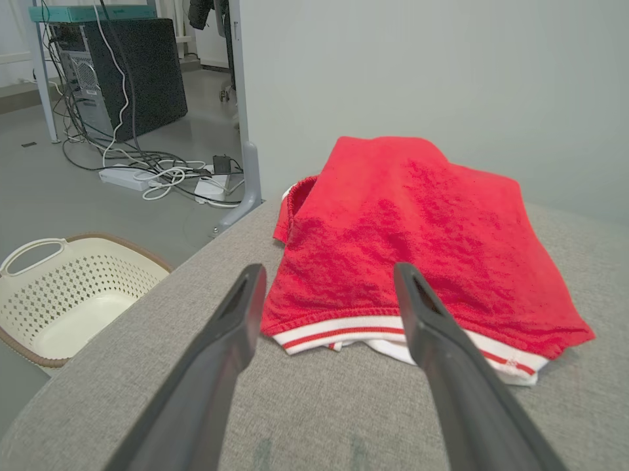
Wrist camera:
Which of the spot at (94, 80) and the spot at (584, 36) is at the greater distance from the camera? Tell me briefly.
The spot at (94, 80) is further away.
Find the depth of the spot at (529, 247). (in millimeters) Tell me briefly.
Close to 191 mm.
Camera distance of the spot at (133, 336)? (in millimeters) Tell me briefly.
I'd say 210 mm.
